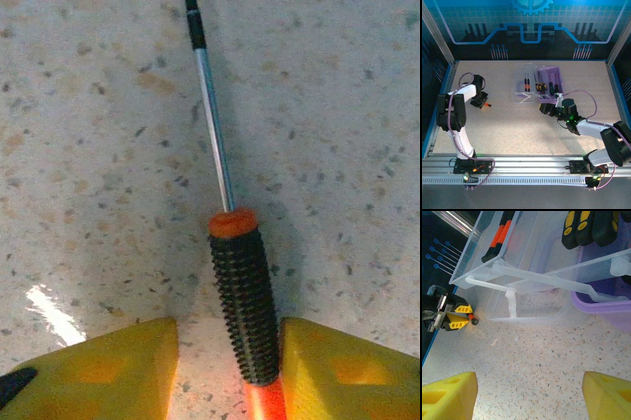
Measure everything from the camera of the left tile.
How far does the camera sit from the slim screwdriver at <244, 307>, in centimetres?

8 centimetres

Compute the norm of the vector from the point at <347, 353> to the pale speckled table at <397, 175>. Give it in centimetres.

5 centimetres

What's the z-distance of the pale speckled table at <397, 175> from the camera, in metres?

0.09 metres

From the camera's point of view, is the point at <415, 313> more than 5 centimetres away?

yes

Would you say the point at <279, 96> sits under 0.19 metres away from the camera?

yes

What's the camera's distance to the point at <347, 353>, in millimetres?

69 millimetres

